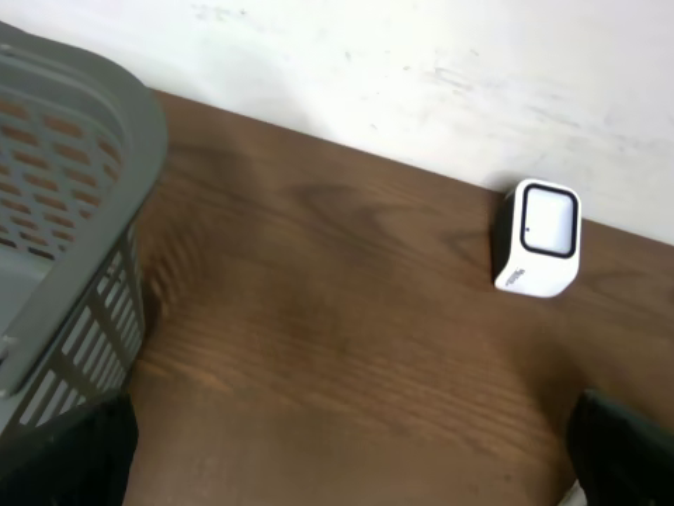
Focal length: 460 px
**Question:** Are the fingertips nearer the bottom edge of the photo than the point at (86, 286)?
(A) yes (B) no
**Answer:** A

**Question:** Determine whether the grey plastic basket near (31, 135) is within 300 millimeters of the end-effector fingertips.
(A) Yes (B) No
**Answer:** B

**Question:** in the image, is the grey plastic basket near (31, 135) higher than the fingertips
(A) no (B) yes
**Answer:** B

